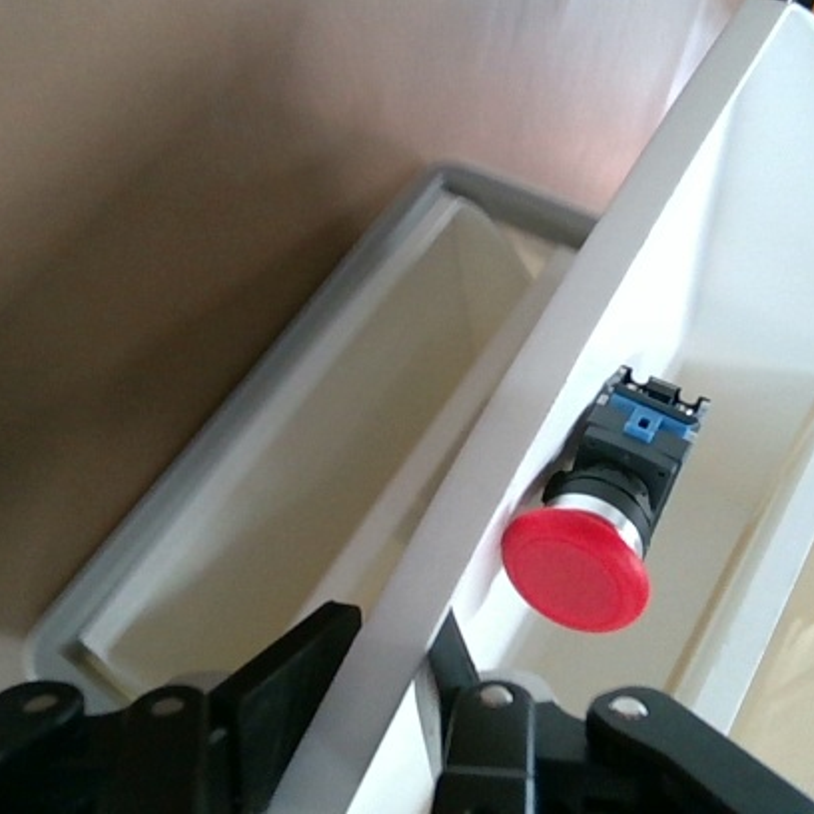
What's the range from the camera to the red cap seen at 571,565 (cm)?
18.2 cm.
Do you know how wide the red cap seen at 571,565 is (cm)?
3.8 cm.
